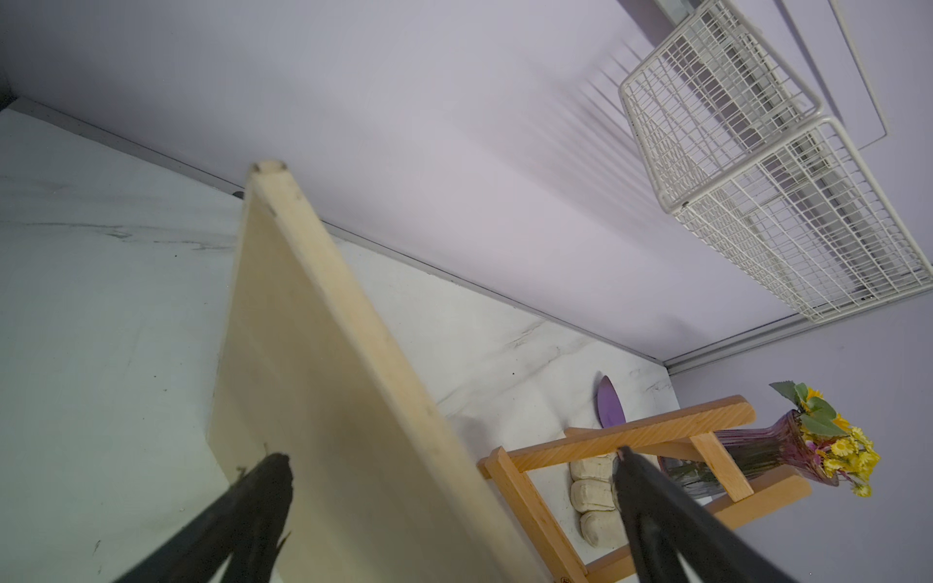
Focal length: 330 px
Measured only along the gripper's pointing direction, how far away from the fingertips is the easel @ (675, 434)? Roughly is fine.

155 mm

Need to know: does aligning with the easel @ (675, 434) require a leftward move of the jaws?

no

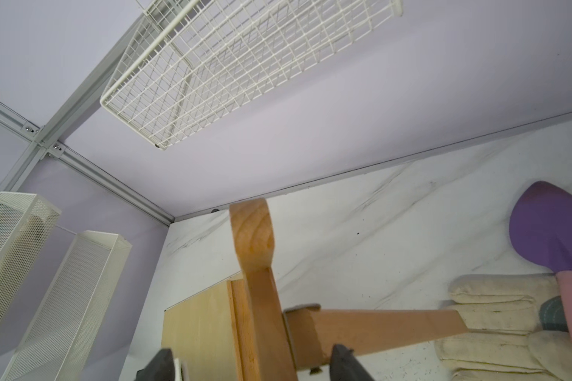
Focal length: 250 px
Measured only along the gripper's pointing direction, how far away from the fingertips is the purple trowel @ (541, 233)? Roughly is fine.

203 mm

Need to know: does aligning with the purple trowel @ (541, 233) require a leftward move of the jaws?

no

